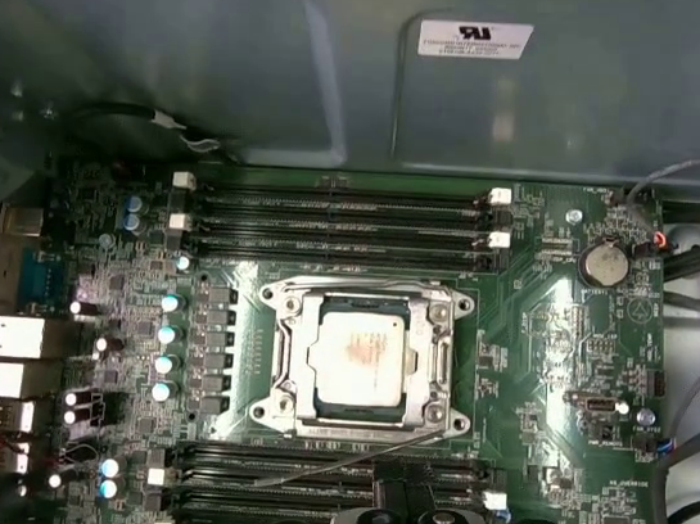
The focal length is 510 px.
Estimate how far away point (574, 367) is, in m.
0.240
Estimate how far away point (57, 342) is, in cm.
22.5
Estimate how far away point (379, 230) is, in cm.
24.6
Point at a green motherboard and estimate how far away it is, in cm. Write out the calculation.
Location: (554, 389)
Opposite edges: (65, 376), (660, 370)
Size in pixels = √((660 − 65)² + (376 − 370)²) = 595 px
Physical size ≈ 28.2 cm
Depth = focal length × physical size ÷ size in pixels = 510 × 28.2 ÷ 595 = 24.2 cm
